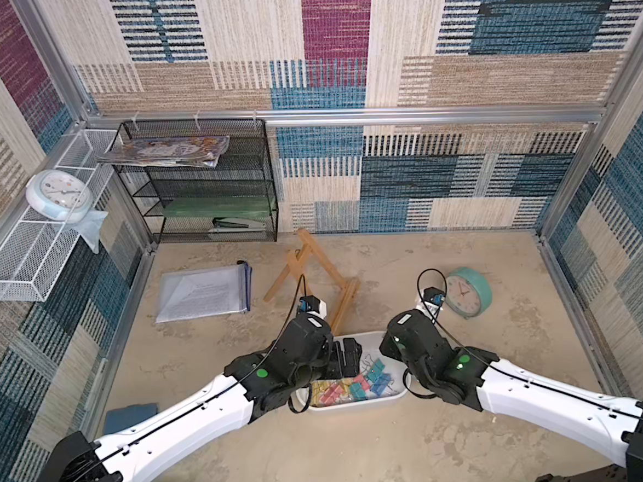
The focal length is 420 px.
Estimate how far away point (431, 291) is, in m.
0.74
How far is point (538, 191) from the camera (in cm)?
115.7
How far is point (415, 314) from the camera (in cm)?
64.5
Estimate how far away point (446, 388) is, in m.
0.59
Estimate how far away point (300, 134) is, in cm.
101.2
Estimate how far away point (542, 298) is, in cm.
109.6
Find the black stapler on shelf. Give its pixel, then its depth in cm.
(222, 222), 112.9 cm
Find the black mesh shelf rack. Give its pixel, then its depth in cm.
(178, 202), 111.6 cm
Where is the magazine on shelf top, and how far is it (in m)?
(204, 151), 0.884 m
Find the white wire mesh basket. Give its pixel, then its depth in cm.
(26, 266), 71.2 cm
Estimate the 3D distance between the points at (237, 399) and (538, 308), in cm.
84.1
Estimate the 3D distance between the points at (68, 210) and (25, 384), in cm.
33.3
